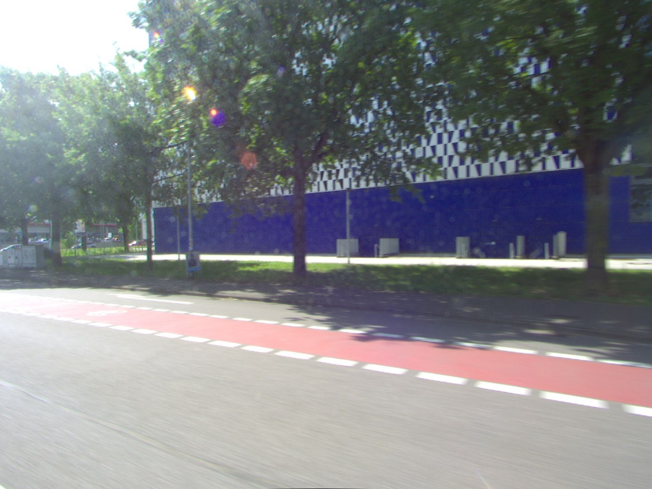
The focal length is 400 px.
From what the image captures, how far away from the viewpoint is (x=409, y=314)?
973 centimetres

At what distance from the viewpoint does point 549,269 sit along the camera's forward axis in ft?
53.9

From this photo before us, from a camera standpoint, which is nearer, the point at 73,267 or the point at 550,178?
the point at 550,178

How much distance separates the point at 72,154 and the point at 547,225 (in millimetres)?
26007

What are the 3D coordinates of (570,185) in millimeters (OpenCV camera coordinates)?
(14023, -3232, 23349)

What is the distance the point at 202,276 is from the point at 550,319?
14.7 meters

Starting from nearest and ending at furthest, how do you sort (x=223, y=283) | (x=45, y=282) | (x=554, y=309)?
(x=554, y=309) < (x=223, y=283) < (x=45, y=282)

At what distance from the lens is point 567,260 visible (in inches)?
817

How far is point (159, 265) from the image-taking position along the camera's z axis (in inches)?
979

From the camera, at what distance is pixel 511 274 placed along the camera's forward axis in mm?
15975

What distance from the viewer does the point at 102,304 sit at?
37.2ft

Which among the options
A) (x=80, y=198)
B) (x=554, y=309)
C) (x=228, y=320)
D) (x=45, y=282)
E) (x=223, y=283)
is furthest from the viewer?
(x=80, y=198)

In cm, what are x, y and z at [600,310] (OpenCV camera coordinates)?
(618, 143, 913)

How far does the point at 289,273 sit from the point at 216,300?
7318mm

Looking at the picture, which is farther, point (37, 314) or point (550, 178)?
point (550, 178)

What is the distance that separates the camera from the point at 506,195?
2508 centimetres

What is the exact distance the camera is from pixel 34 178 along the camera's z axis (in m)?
21.2

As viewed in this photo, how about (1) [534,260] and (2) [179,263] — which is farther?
(2) [179,263]

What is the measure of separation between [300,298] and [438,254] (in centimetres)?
1734

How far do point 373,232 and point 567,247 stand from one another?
40.1 feet

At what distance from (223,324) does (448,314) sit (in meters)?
5.10

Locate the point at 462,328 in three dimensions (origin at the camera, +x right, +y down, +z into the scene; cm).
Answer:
(273, 162, 803)

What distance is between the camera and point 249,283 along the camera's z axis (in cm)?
1635
